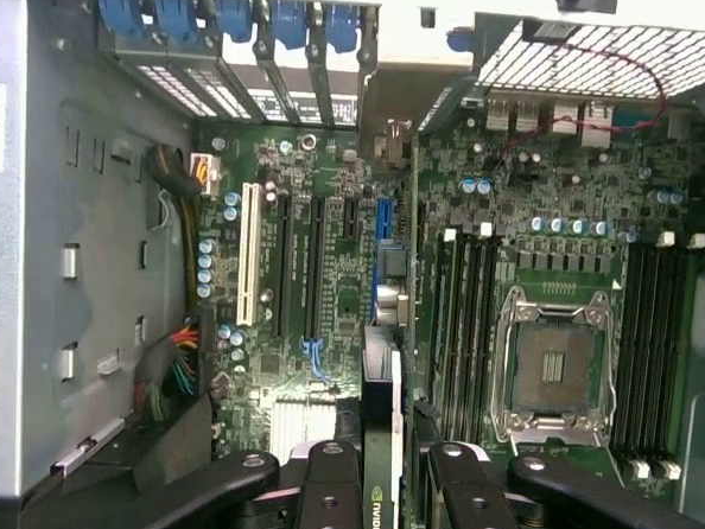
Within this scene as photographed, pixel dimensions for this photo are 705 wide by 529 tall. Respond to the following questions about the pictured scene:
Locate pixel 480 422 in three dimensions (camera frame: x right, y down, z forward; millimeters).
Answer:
(83, 103, 300)

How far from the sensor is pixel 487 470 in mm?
102

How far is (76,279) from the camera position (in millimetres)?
182

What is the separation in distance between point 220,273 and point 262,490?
21.6cm

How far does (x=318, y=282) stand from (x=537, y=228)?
140 mm

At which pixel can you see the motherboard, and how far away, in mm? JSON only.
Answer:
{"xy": [340, 275], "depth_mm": 297}

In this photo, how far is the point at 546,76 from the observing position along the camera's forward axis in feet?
0.756

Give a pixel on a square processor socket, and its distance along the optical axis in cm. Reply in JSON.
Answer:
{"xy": [551, 363], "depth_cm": 29.9}

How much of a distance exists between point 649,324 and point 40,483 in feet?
1.091

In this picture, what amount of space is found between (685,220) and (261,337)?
0.926ft

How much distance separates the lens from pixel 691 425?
294 millimetres

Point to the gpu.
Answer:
(379,504)

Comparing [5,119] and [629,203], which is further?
[629,203]

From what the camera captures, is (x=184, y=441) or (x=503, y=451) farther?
(x=503, y=451)

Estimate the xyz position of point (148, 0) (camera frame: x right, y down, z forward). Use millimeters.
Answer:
(-74, -97, 172)

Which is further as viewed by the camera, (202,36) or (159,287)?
(159,287)

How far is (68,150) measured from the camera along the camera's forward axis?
171 millimetres

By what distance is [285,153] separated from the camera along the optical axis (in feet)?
0.960

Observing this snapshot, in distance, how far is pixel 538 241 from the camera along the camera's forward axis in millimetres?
295

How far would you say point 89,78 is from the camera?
0.593 feet
